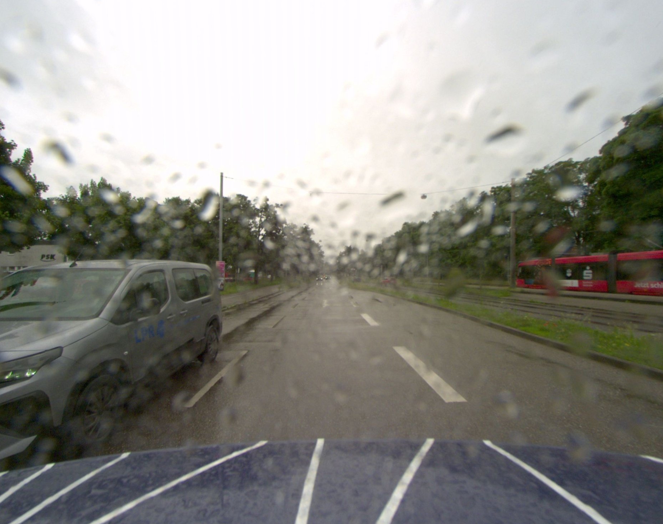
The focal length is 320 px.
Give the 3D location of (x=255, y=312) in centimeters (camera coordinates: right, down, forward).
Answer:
(-367, 243, 1527)

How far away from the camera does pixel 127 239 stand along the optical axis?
48.4 ft

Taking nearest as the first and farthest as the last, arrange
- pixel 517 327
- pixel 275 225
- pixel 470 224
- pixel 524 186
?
1. pixel 517 327
2. pixel 275 225
3. pixel 524 186
4. pixel 470 224

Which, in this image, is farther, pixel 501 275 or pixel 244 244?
pixel 501 275

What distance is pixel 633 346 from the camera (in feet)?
19.8

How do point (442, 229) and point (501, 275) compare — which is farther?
point (442, 229)

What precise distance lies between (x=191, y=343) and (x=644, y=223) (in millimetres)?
42122

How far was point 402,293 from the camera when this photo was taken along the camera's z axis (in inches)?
905

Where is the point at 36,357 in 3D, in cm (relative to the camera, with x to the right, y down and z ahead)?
(-239, 77, 250)

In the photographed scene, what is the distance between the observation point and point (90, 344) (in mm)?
2849

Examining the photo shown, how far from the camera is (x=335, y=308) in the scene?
16.1m

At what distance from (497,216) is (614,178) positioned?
2950 cm

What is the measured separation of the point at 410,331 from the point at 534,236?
5493 centimetres

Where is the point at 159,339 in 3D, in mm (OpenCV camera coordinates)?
(-2162, 975, 3938)

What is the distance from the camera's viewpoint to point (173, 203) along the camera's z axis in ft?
114

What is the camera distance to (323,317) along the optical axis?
12.6 metres

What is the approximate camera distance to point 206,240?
120 feet

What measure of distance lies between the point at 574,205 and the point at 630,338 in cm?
4912

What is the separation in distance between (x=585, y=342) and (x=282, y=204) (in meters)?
43.1

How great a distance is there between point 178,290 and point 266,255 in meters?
41.1

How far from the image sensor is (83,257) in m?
23.4

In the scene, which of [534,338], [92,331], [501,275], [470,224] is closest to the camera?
[92,331]

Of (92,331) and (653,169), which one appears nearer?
(92,331)
